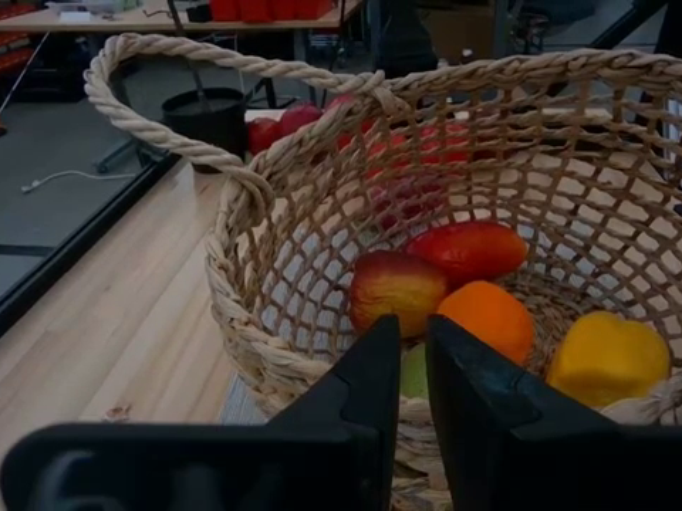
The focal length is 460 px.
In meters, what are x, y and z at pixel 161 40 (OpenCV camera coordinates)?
(-0.104, -0.125, 0.277)

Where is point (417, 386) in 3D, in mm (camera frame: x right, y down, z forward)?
(46, 79, 272)

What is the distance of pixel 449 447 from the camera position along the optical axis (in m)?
0.085

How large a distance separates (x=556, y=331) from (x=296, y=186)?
0.231 m

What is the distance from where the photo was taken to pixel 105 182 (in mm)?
3017

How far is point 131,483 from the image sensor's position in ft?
0.115

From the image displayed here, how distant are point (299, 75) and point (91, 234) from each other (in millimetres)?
414

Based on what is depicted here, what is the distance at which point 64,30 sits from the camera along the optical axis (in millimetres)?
2595

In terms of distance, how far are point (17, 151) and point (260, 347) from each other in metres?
4.151

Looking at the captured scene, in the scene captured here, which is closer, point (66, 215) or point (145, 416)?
point (145, 416)

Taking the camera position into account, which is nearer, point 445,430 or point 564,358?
point 445,430

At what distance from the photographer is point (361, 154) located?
321mm

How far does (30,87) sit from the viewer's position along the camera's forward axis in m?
4.027

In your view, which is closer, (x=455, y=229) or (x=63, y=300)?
(x=455, y=229)

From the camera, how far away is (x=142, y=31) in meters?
2.455

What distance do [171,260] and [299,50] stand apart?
2.406m

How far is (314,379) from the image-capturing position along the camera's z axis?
0.161 m

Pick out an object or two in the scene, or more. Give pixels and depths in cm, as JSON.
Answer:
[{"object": "basket", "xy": [530, 169], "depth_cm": 33.3}]
